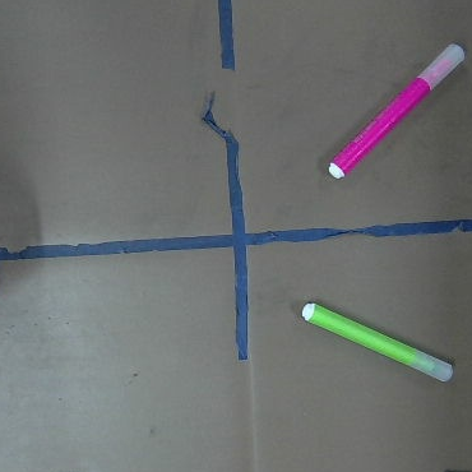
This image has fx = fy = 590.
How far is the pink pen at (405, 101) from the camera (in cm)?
44.4
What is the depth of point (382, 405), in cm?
49.9
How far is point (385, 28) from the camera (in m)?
0.46
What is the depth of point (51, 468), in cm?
50.8
